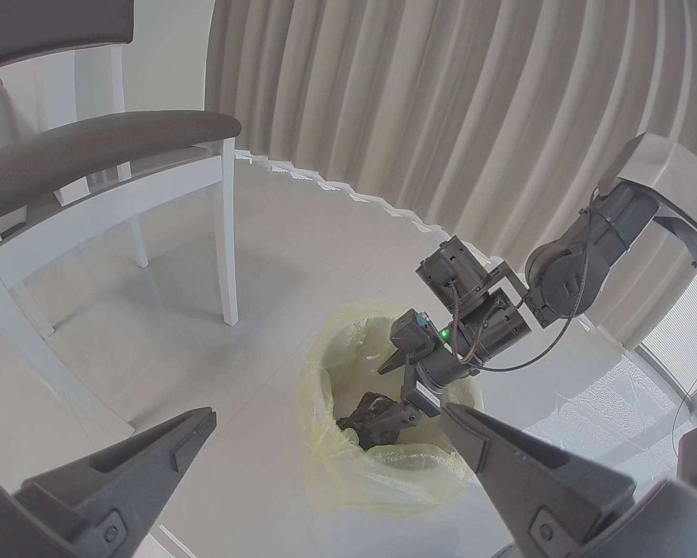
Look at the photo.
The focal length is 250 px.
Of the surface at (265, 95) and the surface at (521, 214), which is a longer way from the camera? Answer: surface at (265, 95)
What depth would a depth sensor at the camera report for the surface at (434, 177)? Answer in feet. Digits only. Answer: 4
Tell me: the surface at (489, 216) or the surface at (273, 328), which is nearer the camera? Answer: surface at (273, 328)
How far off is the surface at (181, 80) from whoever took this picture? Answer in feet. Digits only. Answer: 4
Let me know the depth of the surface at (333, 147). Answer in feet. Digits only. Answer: 4
